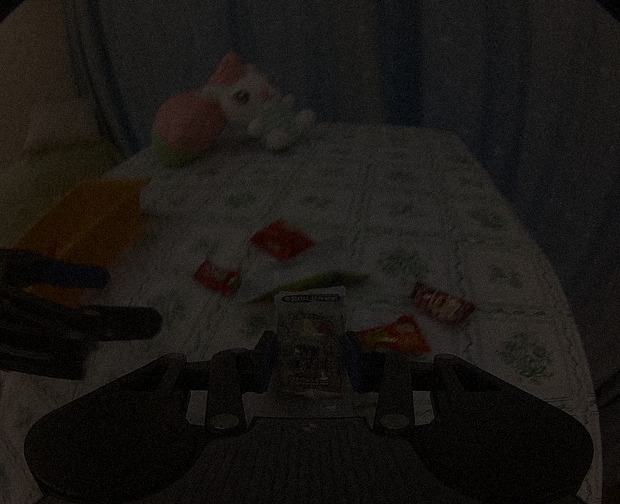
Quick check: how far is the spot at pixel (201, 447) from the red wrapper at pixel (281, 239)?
22.4 cm
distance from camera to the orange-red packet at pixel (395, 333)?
18.1 cm
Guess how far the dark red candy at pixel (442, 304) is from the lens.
19.5 cm
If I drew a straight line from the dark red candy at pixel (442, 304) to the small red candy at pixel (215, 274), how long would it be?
18.4 cm
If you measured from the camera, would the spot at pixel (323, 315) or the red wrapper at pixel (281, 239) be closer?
The spot at pixel (323, 315)
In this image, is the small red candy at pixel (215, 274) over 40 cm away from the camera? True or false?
False
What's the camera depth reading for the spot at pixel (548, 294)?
19.9 cm
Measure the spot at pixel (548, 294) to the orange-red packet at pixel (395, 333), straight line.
16.8 cm
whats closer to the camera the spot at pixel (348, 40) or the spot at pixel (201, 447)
The spot at pixel (201, 447)
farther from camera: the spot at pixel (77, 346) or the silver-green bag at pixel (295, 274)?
The silver-green bag at pixel (295, 274)
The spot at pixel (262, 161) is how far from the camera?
44.6 cm
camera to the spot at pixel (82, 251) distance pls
24.2 cm
